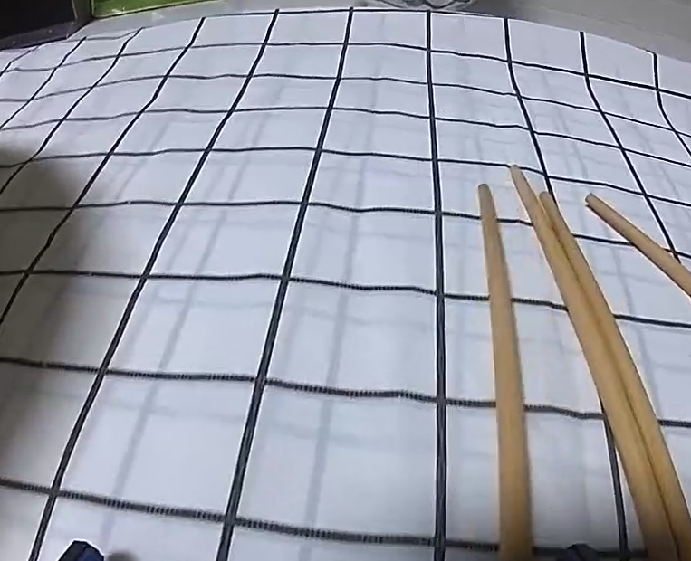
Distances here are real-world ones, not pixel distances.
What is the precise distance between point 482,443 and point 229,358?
0.071 meters

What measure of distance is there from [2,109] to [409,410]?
1.006ft

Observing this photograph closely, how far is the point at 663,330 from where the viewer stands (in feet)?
0.522

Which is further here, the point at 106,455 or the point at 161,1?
the point at 161,1

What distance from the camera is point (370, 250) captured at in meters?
0.181

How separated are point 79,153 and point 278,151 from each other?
0.096 meters

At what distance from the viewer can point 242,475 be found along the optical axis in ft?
0.401

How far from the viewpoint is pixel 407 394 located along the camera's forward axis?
0.459 ft

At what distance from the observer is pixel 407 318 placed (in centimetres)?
15.9

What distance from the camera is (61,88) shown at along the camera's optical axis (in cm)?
29.5

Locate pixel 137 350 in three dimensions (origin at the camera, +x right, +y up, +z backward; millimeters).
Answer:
(-60, -19, -150)

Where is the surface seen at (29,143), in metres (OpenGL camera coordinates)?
(-0.160, 0.079, -0.249)

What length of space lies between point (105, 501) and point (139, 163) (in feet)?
0.502

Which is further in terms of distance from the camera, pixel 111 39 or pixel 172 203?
pixel 111 39

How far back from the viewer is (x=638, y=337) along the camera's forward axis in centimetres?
15.6

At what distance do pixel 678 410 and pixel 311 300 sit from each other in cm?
11.4

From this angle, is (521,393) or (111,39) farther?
(111,39)

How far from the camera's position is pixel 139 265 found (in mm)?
177

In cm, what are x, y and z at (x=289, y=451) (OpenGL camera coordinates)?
(-1.3, -4.0, -12.7)

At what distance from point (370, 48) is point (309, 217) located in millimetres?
159

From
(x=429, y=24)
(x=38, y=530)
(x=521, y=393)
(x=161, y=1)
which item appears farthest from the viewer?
(x=161, y=1)

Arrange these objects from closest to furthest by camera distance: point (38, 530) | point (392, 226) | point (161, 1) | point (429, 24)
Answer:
point (38, 530), point (392, 226), point (429, 24), point (161, 1)

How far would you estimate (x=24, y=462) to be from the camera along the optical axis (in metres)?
0.122
